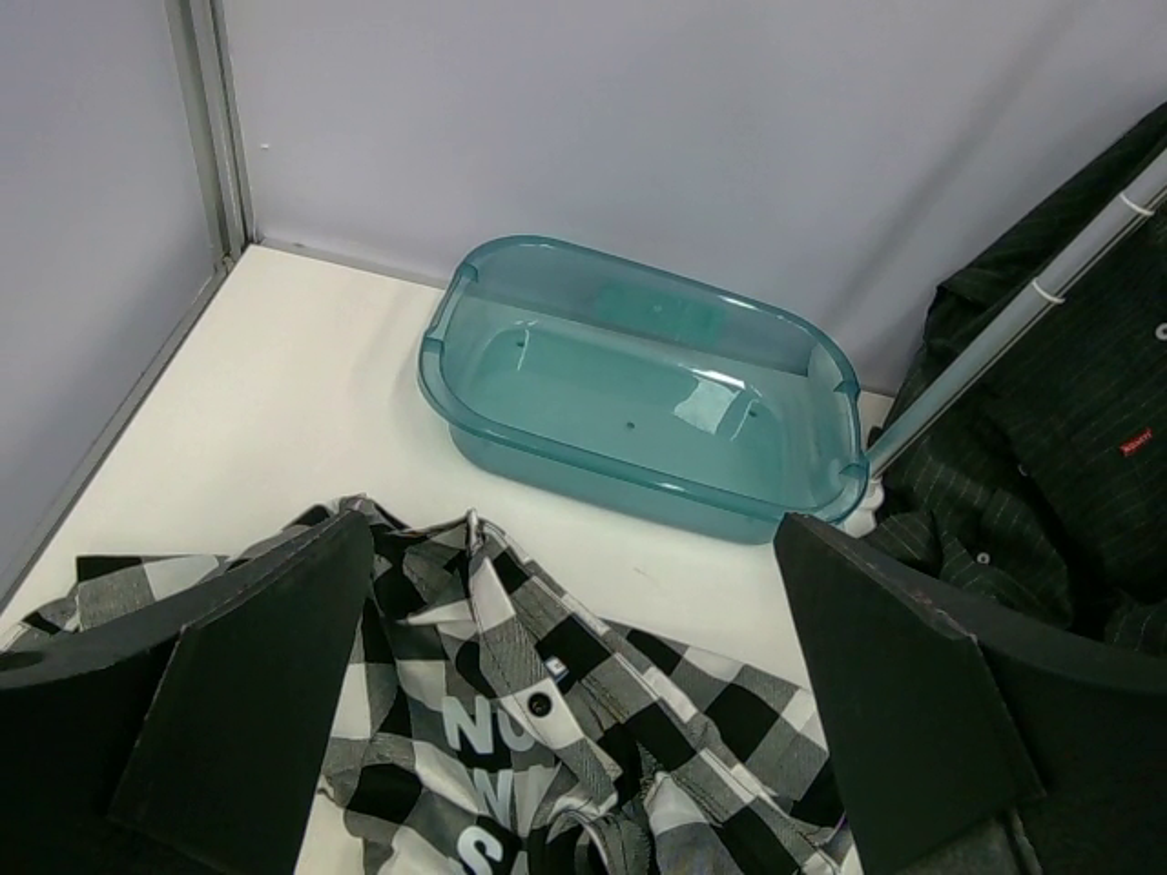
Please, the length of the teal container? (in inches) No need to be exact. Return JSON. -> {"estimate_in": 14}
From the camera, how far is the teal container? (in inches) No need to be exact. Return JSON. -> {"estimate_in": 27}
